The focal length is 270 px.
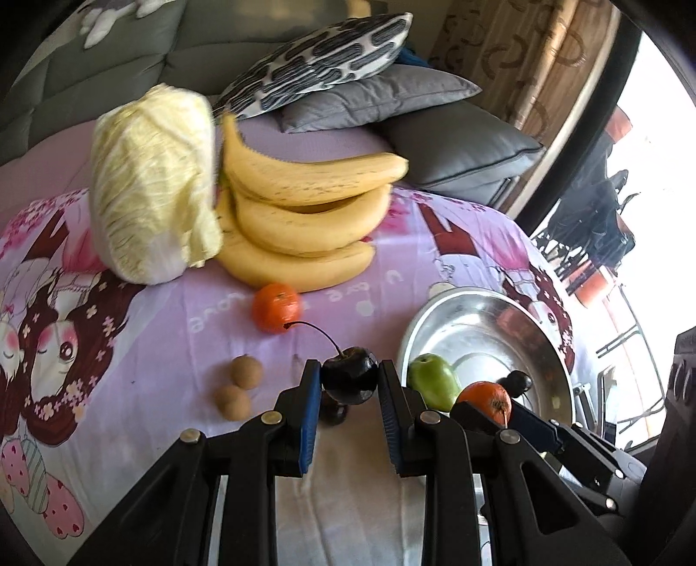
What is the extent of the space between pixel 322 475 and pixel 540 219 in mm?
1016

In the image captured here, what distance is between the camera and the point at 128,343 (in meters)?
0.17

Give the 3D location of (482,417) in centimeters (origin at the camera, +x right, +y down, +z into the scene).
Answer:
(7.0, 6.1, 11.6)

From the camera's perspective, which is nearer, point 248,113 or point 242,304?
point 242,304

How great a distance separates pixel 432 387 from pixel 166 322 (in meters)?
0.22

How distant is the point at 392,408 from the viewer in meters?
0.09

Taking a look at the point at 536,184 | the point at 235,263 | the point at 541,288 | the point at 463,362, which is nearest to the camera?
the point at 235,263

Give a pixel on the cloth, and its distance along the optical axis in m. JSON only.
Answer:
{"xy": [216, 312], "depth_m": 0.207}

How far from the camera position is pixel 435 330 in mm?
247

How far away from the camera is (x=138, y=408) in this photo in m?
0.14

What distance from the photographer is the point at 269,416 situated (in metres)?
0.08

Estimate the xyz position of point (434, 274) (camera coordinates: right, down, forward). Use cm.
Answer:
(10.4, -3.0, 30.6)

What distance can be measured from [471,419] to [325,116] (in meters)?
0.52

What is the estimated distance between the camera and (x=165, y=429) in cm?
14.4

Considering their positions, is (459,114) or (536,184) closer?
(459,114)

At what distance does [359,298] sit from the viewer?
0.26m

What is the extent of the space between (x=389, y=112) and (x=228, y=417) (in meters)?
0.56

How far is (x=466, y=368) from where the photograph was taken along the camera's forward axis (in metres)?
0.24
